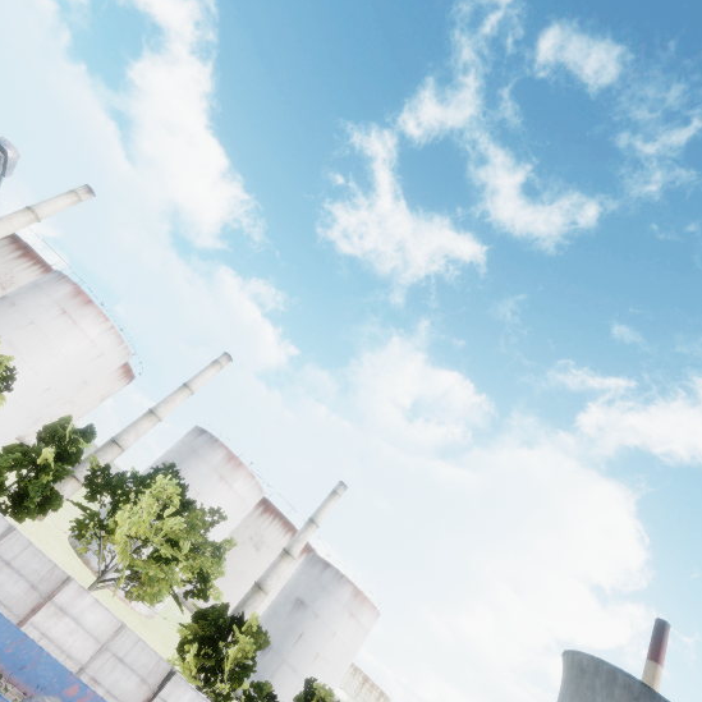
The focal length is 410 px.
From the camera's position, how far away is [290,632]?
2031 inches

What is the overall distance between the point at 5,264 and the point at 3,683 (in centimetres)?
8366

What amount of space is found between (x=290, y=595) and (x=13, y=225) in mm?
54547

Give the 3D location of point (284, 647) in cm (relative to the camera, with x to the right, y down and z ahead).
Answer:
(-798, 3608, 5057)

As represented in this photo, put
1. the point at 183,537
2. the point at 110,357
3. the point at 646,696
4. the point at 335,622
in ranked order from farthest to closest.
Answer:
the point at 646,696 > the point at 335,622 > the point at 110,357 > the point at 183,537

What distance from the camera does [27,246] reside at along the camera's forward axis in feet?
254

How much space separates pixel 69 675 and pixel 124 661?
11.4ft

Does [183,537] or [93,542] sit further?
[93,542]

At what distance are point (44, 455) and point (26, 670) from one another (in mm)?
9785

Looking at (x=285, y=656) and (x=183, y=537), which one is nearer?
(x=183, y=537)

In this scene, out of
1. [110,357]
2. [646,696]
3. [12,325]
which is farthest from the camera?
[646,696]

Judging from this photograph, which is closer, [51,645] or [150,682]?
[51,645]

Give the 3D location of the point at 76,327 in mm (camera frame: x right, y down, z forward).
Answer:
(-29529, -2488, 45017)

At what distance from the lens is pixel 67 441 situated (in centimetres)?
2287

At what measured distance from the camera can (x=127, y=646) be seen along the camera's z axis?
17893 mm

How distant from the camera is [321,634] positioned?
51578 millimetres

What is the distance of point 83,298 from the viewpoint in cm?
4577

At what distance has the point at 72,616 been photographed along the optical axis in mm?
17192

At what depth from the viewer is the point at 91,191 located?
48342 millimetres

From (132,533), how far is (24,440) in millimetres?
77323

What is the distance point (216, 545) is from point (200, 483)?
23869 millimetres

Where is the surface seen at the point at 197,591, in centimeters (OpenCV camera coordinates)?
(-810, 1276, 2217)

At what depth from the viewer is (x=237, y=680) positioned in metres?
20.4
